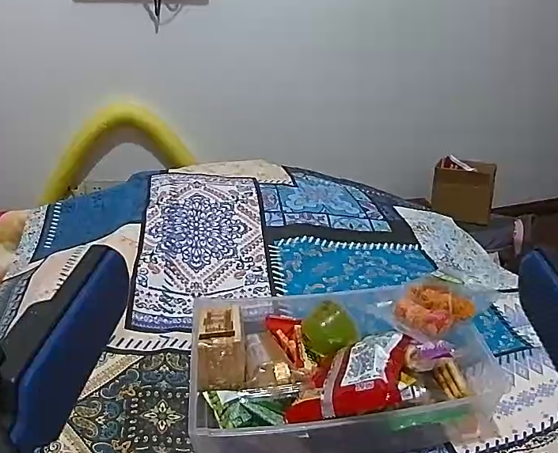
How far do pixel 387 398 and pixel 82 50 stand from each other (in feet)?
4.29

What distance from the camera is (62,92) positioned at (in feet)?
4.35

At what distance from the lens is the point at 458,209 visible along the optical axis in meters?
1.48

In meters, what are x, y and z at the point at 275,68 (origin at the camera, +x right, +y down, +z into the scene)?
(-0.013, -0.480, 1.431)

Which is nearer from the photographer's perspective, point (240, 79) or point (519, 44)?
point (240, 79)

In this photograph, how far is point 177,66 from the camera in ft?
4.48

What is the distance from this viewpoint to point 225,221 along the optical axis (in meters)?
0.67

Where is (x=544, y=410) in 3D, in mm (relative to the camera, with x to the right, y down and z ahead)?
(242, 192, 396)

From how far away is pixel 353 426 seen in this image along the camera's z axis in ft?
1.14

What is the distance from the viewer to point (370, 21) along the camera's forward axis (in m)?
1.42

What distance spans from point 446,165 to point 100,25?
113.8cm

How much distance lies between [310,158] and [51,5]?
958 mm

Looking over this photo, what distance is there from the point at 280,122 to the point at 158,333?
3.621 ft

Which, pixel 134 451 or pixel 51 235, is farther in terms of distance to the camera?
pixel 51 235

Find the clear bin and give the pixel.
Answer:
[324, 443]

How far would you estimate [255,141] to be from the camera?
153.7cm

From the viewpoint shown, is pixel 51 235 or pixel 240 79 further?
pixel 240 79

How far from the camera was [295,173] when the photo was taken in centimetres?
84.2
